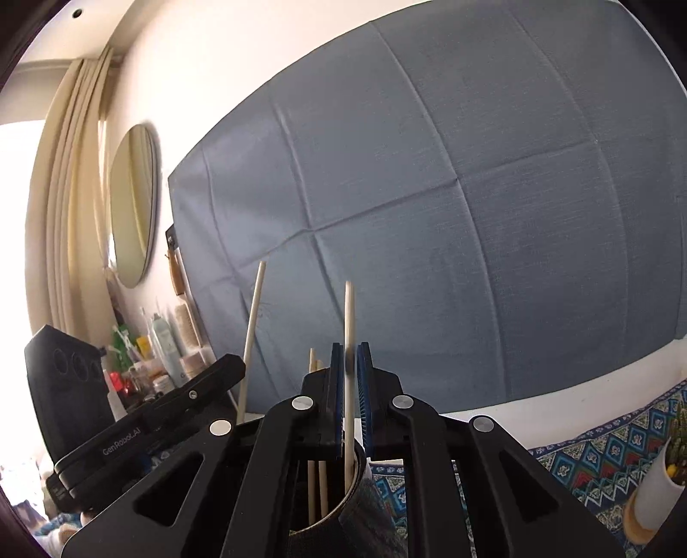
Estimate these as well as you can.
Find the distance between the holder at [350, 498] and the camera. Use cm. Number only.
9.3

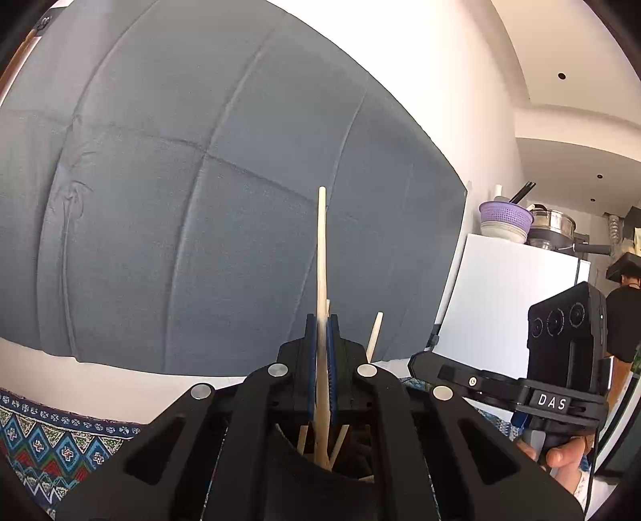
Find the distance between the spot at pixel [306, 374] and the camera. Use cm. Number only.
8.0

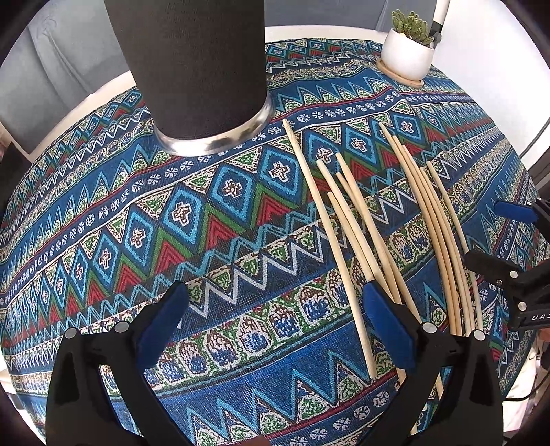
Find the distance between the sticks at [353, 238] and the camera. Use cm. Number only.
12.4

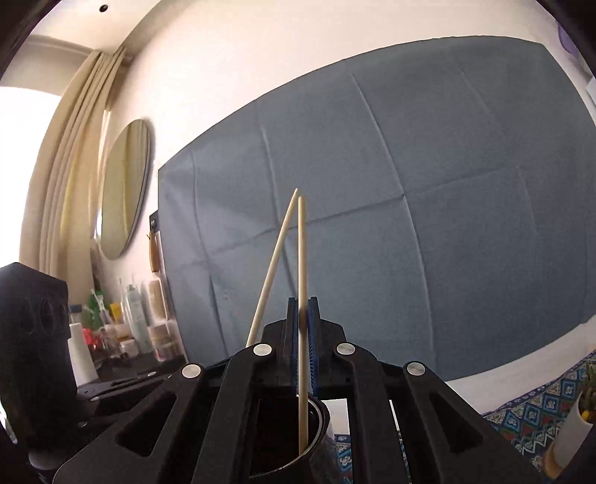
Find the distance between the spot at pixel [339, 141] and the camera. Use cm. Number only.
34.3

